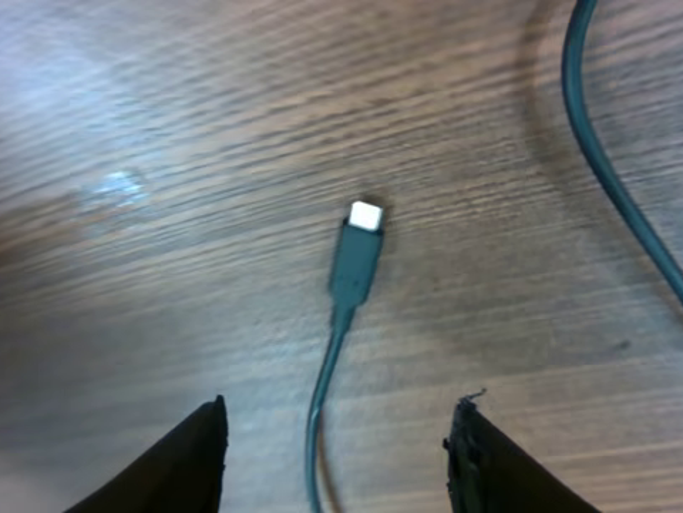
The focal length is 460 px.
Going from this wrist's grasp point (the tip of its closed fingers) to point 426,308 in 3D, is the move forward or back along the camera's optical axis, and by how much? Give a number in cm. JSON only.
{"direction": "forward", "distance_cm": 4.4}

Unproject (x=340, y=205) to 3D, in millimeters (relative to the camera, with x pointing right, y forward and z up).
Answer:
(0, 129, 14)

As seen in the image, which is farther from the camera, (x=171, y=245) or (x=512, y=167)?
(x=171, y=245)

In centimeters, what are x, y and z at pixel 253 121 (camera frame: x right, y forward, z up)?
(-2.3, 12.3, 3.6)

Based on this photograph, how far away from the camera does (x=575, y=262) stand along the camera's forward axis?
0.127m

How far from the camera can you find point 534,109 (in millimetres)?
113

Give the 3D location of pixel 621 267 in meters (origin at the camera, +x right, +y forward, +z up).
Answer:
(0.076, 0.126, -0.003)

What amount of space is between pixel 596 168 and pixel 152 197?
0.397 feet

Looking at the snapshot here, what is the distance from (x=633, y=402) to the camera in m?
0.142

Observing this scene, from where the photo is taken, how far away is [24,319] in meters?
0.161

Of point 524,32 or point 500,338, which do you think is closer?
point 524,32

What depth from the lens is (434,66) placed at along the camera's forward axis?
11.2cm

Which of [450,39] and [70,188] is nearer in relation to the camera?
[450,39]

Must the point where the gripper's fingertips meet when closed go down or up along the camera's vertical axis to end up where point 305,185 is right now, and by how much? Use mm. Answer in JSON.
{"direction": "up", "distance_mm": 54}

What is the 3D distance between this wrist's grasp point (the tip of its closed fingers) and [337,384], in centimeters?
5.9

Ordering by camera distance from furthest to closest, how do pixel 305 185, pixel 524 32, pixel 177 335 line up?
pixel 177 335
pixel 305 185
pixel 524 32

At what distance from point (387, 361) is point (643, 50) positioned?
0.106 m

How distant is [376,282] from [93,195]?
0.292ft

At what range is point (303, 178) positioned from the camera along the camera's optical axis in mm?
127

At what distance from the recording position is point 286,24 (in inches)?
4.44

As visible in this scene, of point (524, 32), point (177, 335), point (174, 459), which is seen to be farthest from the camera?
point (177, 335)

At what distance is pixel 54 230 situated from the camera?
0.145 m

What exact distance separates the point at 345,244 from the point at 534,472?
76 mm

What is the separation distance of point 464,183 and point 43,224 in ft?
0.424

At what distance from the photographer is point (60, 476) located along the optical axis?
0.193m

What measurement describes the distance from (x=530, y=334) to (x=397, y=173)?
63 mm

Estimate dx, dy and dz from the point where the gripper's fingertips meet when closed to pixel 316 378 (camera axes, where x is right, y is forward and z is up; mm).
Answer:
(-7, 59, -6)
